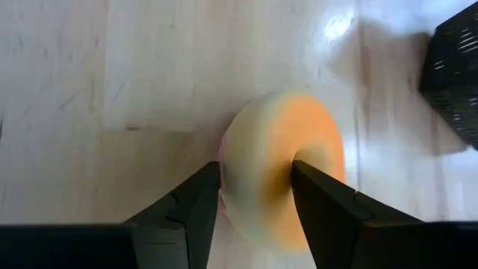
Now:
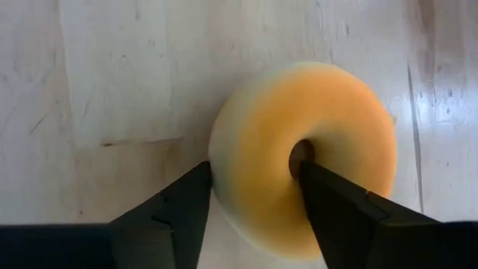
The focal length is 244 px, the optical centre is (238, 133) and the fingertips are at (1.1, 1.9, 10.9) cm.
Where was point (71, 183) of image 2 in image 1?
[92, 160]
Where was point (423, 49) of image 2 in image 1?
[363, 97]
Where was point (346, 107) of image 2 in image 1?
[326, 129]
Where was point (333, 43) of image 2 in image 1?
[311, 81]
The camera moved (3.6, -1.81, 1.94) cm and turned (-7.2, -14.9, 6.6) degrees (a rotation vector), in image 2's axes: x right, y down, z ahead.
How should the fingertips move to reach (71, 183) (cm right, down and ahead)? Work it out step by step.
In image 1: (92, 160)
Lens distortion: small
Corrected for the turn = (92, 160) rotated by (7.2, 14.9, -6.6) degrees = (171, 139)
Parallax in x = 171 - 71 = 100 px
Pixels from centre = 171 - 238 = -67 px
Depth = (focal length * move right - pixels from centre * move ahead) / parallax = (244 * 3.6 - (-67) * 1.94) / 100 = (878.4 - (-129.98)) / 100 = 1008.38 / 100 = 10.1 cm
Right of the camera = (x - centre x) * depth / focal length = (71 - 238) * 10.1 / 244 = -6.9 cm
Down from the camera = (y - centre y) * depth / focal length = (183 - 133) * 10.1 / 244 = 2.1 cm
From the fingertips = (right, down, depth) - fingertips = (-6.9, 2.1, 10.1) - (1.1, 1.9, 10.9) = (-8.0, 0.2, -0.8) cm
If I closed now, would that point be between the fingertips? no
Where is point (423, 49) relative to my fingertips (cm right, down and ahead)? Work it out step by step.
In image 1: (363, 97)
Lens distortion: small
Corrected for the turn = (363, 97) rotated by (7.2, 14.9, -6.6) degrees = (456, 32)
Parallax in x = 456 - 423 = 33 px
Pixels from centre = 456 - 238 = 218 px
Depth = (focal length * move right - pixels from centre * move ahead) / parallax = (244 * 3.6 - 218 * 1.94) / 33 = (878.4 - 422.92) / 33 = 455.48 / 33 = 13.8 cm
Right of the camera = (x - centre x) * depth / focal length = (423 - 238) * 13.8 / 244 = 10.5 cm
Down from the camera = (y - centre y) * depth / focal length = (49 - 133) * 13.8 / 244 = -4.8 cm
From the fingertips = (right, down, depth) - fingertips = (10.5, -4.8, 13.8) - (1.1, 1.9, 10.9) = (9.4, -6.7, 2.9) cm
If I closed now, would that point be between the fingertips? no
